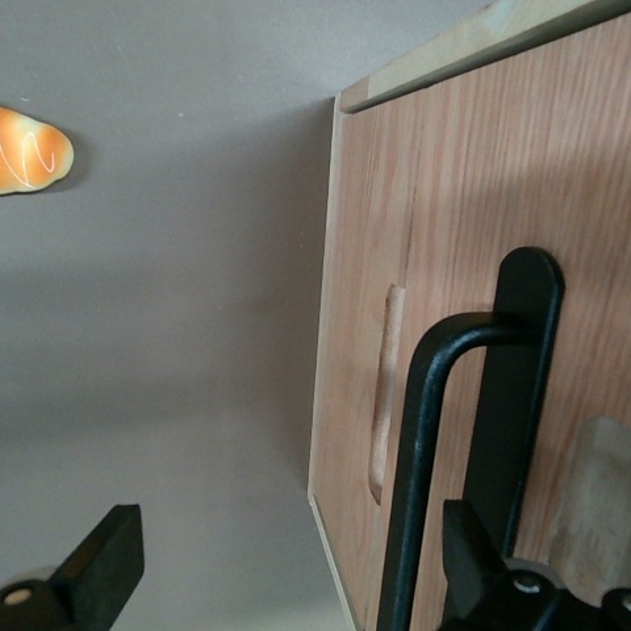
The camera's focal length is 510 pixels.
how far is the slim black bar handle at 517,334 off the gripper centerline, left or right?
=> right 7 centimeters
